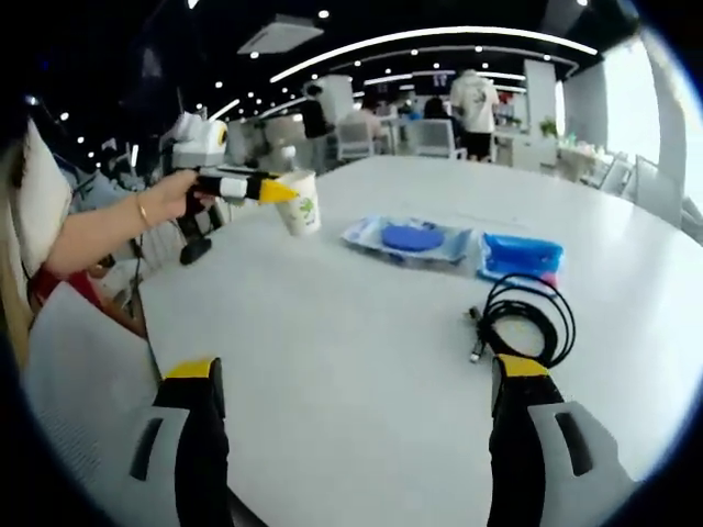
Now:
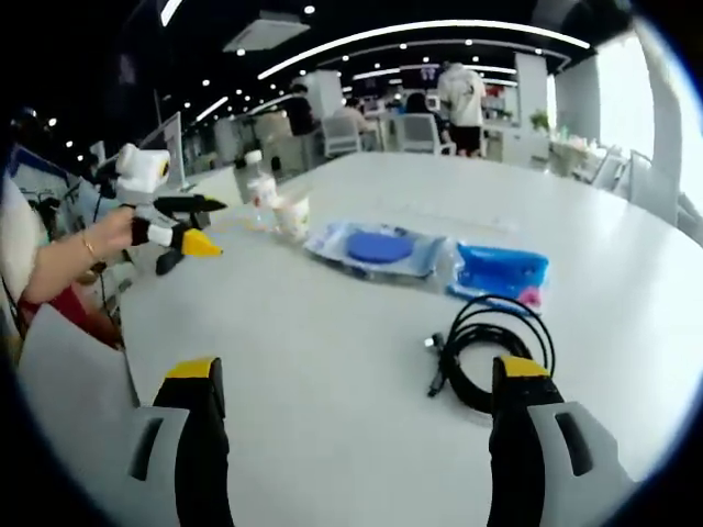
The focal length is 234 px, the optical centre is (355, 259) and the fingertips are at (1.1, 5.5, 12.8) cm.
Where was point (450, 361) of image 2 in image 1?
[488, 330]
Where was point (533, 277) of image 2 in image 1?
[549, 263]
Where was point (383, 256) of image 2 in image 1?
[416, 245]
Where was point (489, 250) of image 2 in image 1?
[511, 240]
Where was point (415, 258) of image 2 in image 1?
[447, 246]
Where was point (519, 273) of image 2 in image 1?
[536, 260]
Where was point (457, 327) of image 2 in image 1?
[490, 302]
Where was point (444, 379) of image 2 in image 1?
[484, 345]
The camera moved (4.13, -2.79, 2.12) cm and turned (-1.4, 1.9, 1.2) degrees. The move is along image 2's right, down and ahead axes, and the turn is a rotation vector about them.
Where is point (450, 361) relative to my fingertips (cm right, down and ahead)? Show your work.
Match in image 1: (488, 330)
Lens distortion: too large to triangulate
Depth: about 17.7 cm
Right of the camera: about 8.2 cm
Down from the camera: about 8.9 cm
Offset = (right, down, depth) - fingertips = (8.2, 8.9, 17.7) - (1.1, 5.5, 12.8) = (7.1, 3.4, 4.9) cm
Between the fingers? no
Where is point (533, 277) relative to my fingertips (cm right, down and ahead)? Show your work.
Match in image 1: (549, 263)
Lens distortion: too large to triangulate
Depth: about 23.1 cm
Right of the camera: about 22.3 cm
Down from the camera: about 2.2 cm
Offset = (right, down, depth) - fingertips = (22.3, 2.2, 23.1) - (1.1, 5.5, 12.8) = (21.2, -3.3, 10.3) cm
Between the fingers? no
